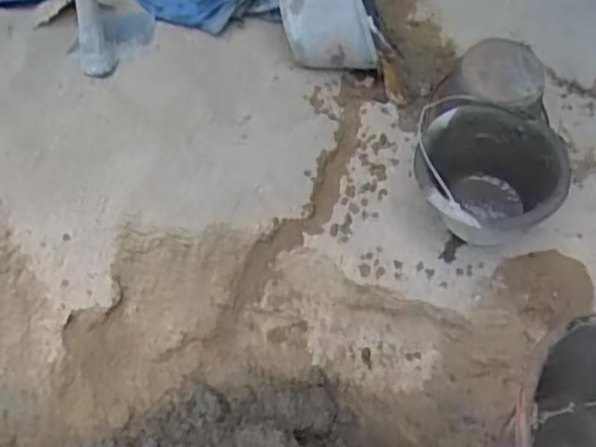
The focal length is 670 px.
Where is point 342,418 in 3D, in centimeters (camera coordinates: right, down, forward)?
(8.3, 35.1, 121.9)

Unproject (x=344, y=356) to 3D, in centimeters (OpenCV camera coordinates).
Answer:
(8.9, 24.9, 125.5)

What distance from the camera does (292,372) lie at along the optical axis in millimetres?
1265

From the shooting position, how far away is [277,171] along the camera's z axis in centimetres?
119.1

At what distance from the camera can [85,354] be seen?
4.104 feet

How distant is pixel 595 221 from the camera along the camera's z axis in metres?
1.171

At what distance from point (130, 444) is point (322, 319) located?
41.0 cm

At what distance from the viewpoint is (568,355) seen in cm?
76.7

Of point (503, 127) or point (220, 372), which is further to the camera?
point (220, 372)

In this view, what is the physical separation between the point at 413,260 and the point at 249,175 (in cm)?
32.1

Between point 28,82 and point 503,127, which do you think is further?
point 28,82

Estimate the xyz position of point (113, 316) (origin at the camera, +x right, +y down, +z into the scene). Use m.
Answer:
(-0.317, 0.161, 1.229)

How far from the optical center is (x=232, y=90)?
4.195ft

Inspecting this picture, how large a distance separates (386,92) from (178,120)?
400 millimetres

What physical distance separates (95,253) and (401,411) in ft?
1.991

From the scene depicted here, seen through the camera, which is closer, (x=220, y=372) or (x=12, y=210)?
(x=12, y=210)

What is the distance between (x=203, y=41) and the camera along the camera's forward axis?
1.290 meters

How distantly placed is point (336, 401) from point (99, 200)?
54.4cm

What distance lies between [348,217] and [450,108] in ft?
0.870

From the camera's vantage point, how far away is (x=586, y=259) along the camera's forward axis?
3.761 feet

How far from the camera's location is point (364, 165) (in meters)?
1.243
